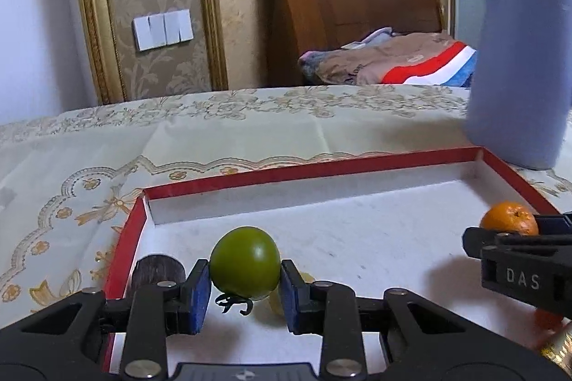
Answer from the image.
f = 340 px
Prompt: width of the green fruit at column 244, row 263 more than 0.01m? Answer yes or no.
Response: yes

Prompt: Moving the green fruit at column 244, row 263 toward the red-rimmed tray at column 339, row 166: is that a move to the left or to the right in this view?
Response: right

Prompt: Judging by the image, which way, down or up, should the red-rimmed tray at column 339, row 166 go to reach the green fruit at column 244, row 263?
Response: down

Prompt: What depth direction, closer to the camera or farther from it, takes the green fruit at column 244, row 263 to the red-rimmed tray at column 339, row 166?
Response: farther

